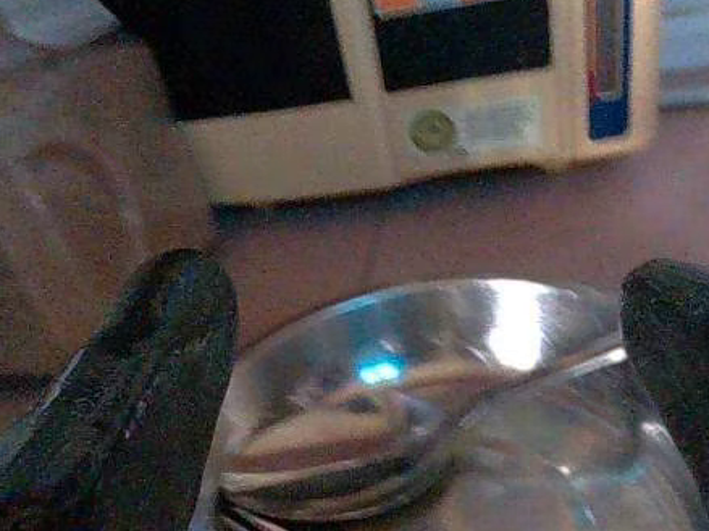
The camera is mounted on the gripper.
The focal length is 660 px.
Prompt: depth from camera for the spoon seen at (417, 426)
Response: 7.2 inches

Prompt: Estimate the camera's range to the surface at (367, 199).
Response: 13.1 inches

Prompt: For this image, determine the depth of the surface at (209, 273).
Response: 3.7 inches

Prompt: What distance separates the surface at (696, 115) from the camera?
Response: 13.8 inches

